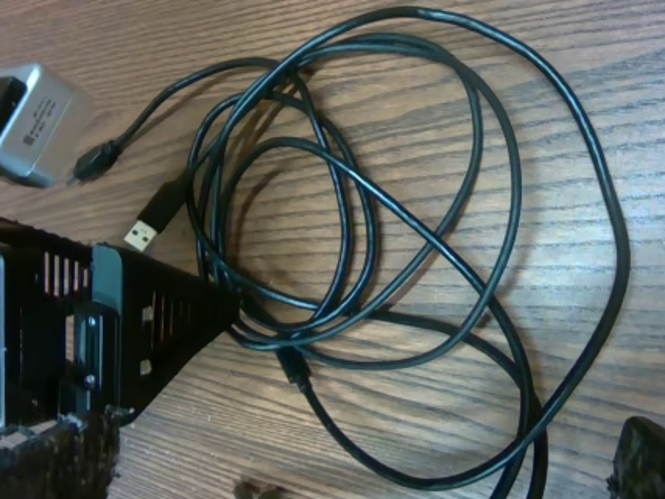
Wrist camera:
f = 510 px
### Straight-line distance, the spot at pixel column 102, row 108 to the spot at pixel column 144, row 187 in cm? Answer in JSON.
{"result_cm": 7.5}

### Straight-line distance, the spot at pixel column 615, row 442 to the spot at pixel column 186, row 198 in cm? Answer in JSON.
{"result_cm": 24.6}

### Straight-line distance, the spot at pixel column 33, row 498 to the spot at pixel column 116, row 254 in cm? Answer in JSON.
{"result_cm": 12.1}

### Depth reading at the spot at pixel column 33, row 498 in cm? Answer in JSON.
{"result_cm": 7.3}

